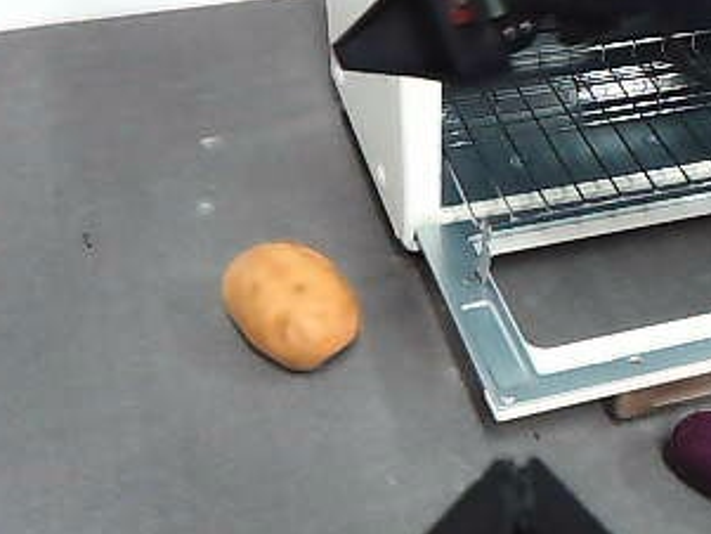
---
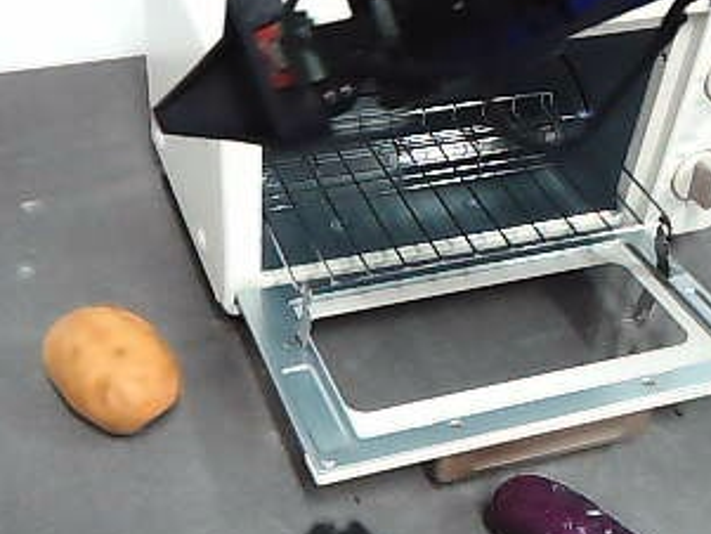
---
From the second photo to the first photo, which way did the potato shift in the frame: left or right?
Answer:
right
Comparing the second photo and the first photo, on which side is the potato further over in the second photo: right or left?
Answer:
left
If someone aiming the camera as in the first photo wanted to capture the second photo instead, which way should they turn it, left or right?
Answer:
right
